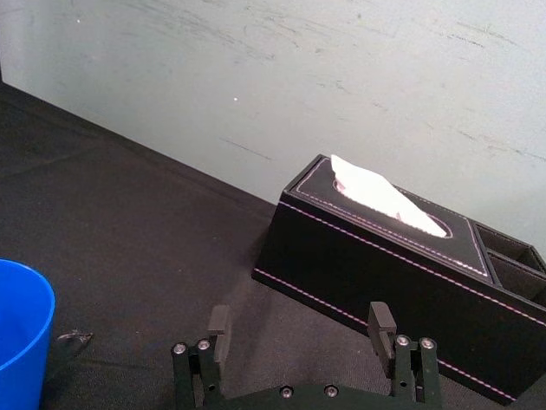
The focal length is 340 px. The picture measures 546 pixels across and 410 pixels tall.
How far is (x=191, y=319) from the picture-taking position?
25.9cm

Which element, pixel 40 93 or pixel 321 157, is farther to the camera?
pixel 40 93

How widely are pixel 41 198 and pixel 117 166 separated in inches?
4.08

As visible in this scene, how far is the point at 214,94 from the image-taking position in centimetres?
69.8

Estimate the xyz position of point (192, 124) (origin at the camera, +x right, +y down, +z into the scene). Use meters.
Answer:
(-0.173, -0.174, 0.740)

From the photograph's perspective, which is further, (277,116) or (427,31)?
(277,116)

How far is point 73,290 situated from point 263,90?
51.5cm

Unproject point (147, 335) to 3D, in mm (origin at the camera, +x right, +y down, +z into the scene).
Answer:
(-87, 91, 235)

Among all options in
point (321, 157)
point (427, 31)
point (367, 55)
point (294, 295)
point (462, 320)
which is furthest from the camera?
point (367, 55)

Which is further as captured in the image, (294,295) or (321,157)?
(321,157)

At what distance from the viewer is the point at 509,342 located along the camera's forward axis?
0.252 meters

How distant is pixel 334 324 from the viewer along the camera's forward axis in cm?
29.9

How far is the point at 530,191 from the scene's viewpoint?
1.841 feet

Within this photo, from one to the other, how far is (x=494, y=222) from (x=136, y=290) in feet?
1.984

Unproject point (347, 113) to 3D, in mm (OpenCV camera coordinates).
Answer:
(135, -165, 620)

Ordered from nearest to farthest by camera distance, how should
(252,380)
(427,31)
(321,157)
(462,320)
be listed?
1. (252,380)
2. (462,320)
3. (321,157)
4. (427,31)

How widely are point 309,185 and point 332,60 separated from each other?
38.8cm

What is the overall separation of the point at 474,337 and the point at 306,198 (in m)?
0.171

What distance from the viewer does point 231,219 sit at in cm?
39.3

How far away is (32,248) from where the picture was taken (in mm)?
270

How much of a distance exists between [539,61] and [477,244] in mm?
378

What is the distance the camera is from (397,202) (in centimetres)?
29.9

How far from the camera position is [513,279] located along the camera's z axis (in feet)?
1.045
